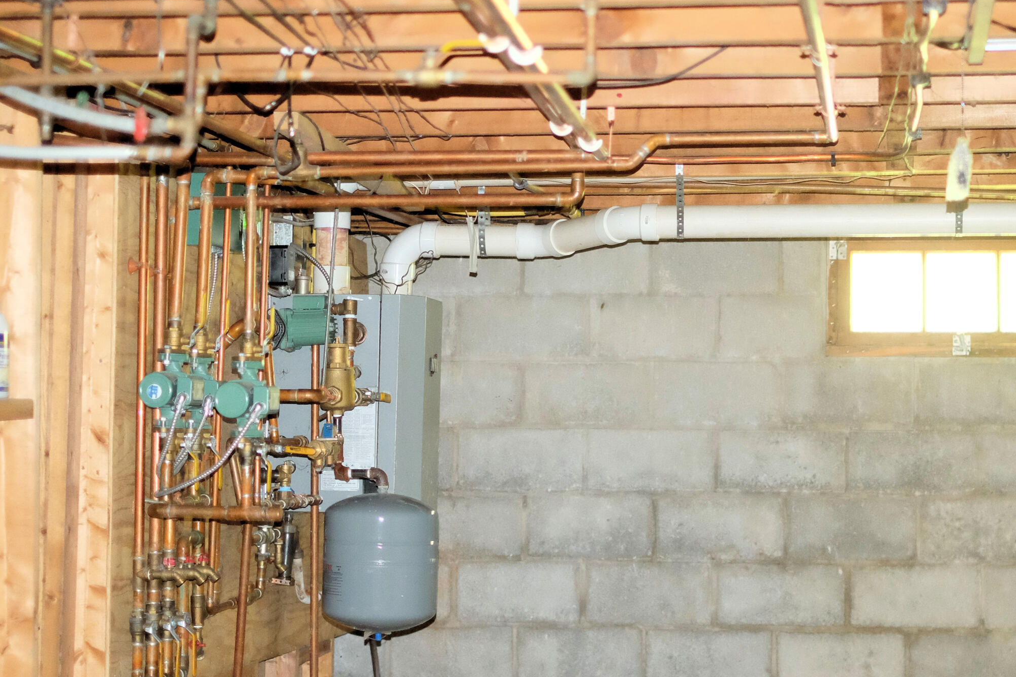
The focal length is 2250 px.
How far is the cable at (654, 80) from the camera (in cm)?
459.1
